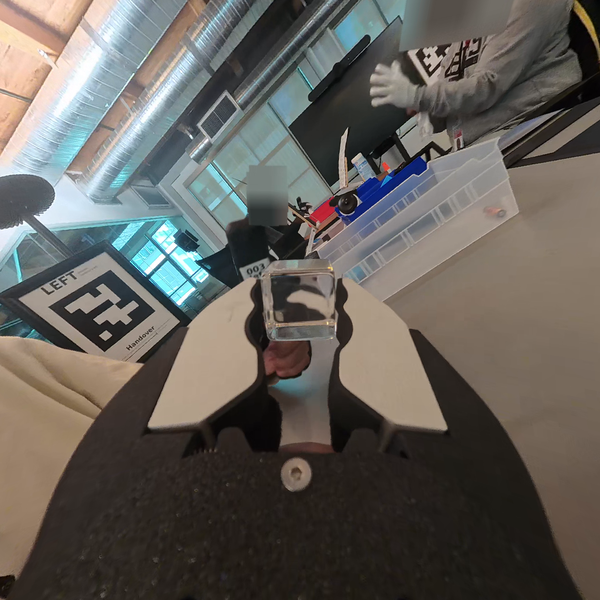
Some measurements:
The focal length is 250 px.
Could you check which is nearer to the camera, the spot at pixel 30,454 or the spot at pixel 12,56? The spot at pixel 30,454
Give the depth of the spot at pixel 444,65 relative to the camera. 103.5 centimetres
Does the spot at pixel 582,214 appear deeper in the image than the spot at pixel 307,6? No
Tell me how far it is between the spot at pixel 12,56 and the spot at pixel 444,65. 344.3 centimetres
